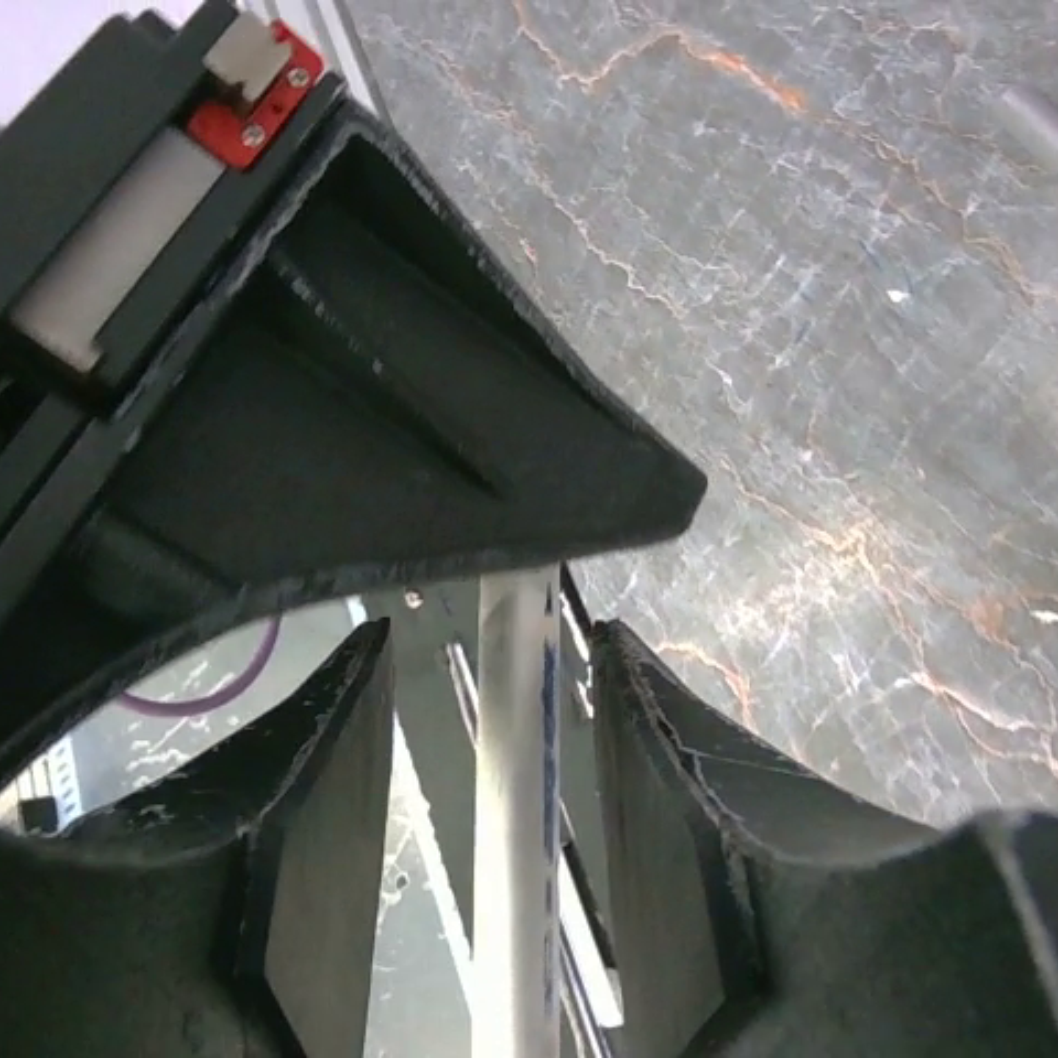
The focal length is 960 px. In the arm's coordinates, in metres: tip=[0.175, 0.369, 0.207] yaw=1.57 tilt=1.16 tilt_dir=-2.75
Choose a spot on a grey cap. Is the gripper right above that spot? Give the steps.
Grey cap: at (1050, 137)
Going straight down, the gripper lands at: (494, 639)
Gap right in the picture ≈ 0.049 m
Gap up in the picture ≈ 0.141 m
Picture right, in the arm's axes = (cos(yaw), sin(yaw)) = (cos(1.57), sin(1.57)) = (0.001, 1.000)
Picture up, in the arm's axes = (-sin(yaw), cos(yaw)) = (-1.000, 0.001)
Move = gap right × picture right + gap up × picture up = 0.049 × (0.001, 1.000) + 0.141 × (-1.000, 0.001) = (-0.141, 0.049) m
Goal = tip + move = (0.175, 0.369) + (-0.141, 0.049) = (0.034, 0.418) m
Distance to move = √((-0.141)² + 0.049²) = 0.149 m
Lined up (within 0.02 m)? 0.149 ≥ 0.02, so no
